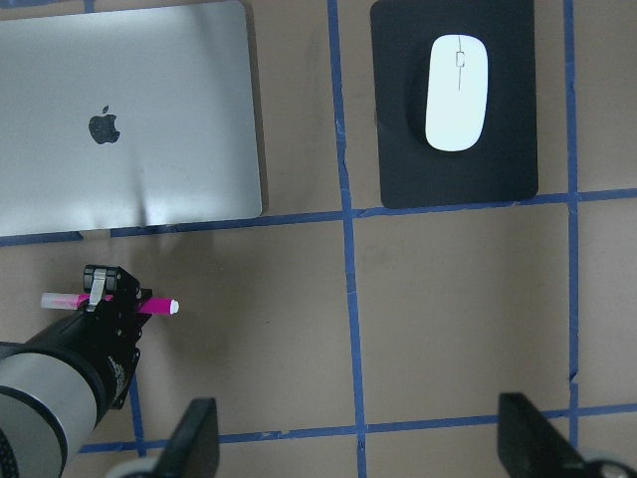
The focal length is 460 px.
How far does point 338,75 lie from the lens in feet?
1.517

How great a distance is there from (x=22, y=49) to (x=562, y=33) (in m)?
0.534

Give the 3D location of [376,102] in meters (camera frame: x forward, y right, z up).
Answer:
(0.465, 0.057, 0.139)

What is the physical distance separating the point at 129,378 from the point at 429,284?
0.986 feet

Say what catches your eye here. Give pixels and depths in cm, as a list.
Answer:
- pen (158, 306): 43.3 cm

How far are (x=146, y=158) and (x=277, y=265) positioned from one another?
0.169 meters

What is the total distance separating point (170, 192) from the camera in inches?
18.40

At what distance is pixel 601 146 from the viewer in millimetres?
472

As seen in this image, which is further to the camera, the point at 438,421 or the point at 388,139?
the point at 438,421

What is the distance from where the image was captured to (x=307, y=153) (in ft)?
1.544

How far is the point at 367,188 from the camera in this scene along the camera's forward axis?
0.475 m

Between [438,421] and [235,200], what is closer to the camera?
[235,200]

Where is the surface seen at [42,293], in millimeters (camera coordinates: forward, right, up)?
(485, -292, -55)

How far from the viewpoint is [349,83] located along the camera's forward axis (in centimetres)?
46.3

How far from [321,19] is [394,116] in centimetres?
11.8

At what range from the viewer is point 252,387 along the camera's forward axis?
50.0cm

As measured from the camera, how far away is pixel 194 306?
0.489 m
